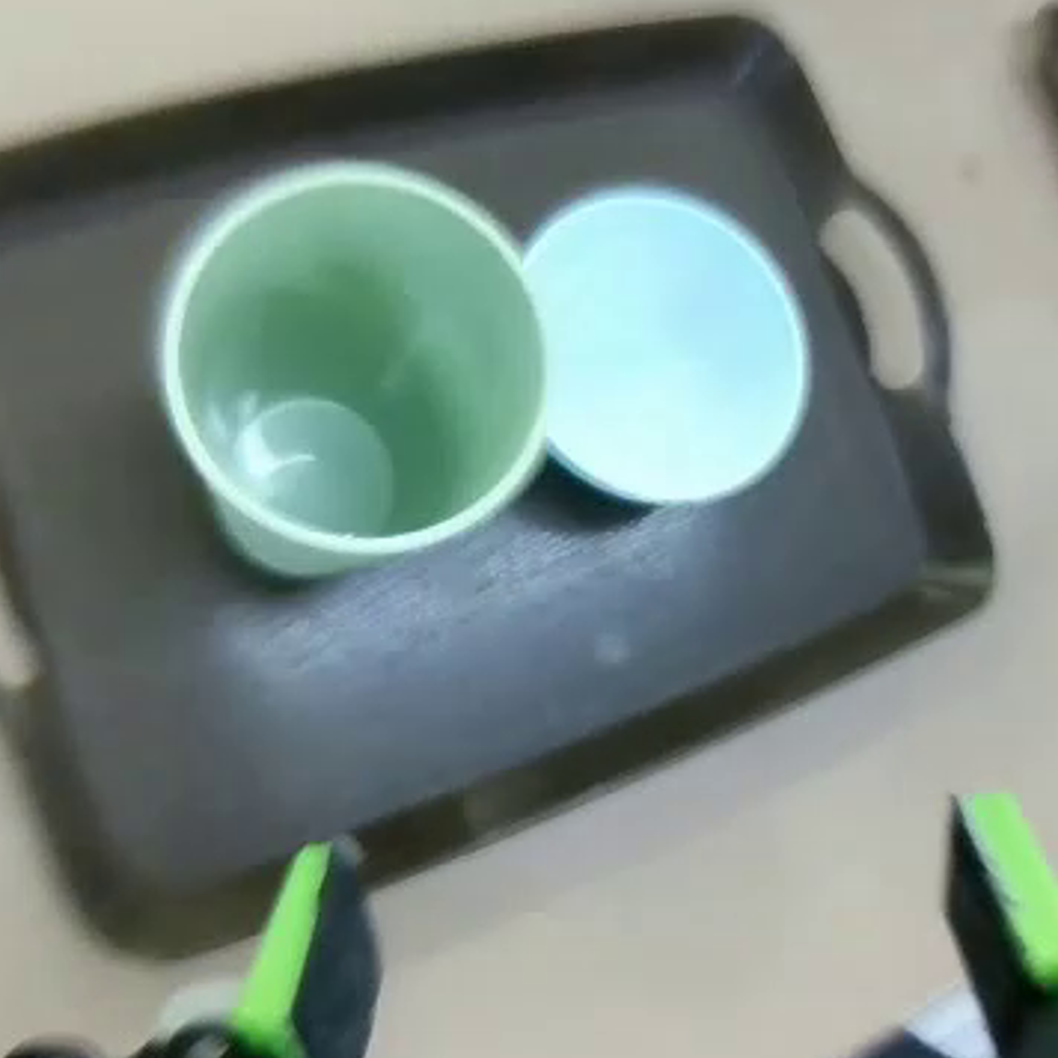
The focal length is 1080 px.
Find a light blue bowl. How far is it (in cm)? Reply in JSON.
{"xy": [670, 316], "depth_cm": 37.6}
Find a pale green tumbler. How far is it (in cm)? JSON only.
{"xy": [346, 331], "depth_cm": 31.6}
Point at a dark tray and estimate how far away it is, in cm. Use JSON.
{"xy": [215, 717], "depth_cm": 34.6}
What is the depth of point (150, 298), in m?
0.365
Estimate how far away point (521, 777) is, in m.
0.373
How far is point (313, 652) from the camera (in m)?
0.361
